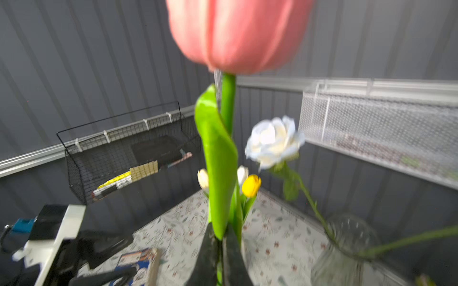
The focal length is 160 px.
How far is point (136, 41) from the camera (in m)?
0.517
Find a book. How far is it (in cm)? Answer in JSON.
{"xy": [143, 259], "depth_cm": 51.0}
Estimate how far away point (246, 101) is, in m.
0.674
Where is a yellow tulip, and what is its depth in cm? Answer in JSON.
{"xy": [252, 185], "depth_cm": 33.9}
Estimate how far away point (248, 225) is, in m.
0.609
